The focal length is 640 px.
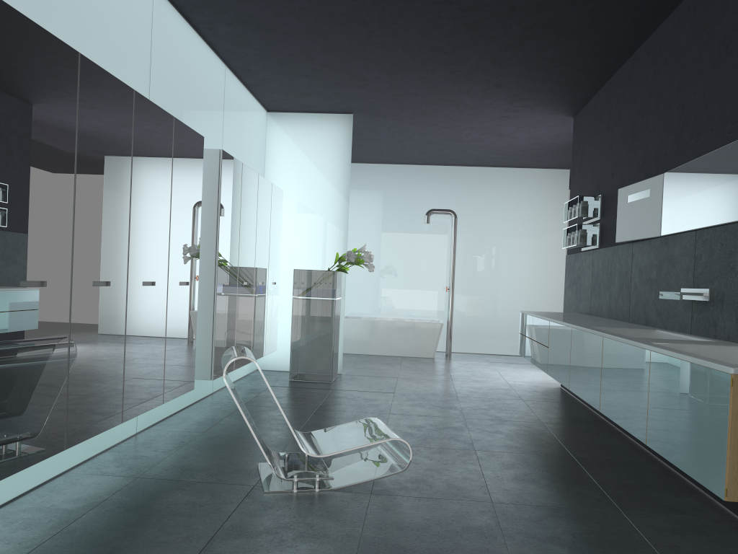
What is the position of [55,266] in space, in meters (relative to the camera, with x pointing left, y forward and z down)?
(1.67, 3.40, -0.13)

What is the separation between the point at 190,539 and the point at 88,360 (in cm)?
124

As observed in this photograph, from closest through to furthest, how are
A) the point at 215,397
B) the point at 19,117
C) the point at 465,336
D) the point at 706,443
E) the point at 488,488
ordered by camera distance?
the point at 706,443 < the point at 19,117 < the point at 488,488 < the point at 215,397 < the point at 465,336

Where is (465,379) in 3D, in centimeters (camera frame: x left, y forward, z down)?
(-142, 939, 129)

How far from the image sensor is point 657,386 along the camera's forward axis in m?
3.45

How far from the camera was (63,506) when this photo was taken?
370cm

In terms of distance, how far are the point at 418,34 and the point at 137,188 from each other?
10.8ft

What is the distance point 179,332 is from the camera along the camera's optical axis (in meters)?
5.20

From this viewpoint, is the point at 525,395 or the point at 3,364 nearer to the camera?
the point at 3,364

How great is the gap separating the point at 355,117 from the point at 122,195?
19.3 ft

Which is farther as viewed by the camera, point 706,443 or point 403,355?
point 403,355

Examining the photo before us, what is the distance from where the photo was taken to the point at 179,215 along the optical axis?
510 centimetres

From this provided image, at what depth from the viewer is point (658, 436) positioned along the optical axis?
3.41 metres

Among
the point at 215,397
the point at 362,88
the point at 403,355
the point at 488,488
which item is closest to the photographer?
the point at 488,488

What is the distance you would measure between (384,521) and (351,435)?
90 centimetres

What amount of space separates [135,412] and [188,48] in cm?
363

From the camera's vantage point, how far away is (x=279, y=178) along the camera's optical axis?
9.32 meters

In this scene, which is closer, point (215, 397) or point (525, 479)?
point (525, 479)

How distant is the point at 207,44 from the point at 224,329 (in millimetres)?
2978

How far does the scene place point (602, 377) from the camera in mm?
4488

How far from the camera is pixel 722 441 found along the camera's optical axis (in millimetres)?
2703

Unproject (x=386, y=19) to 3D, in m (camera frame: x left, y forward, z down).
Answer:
(-0.16, 5.87, -2.50)

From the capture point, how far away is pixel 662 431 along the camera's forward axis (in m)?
3.36
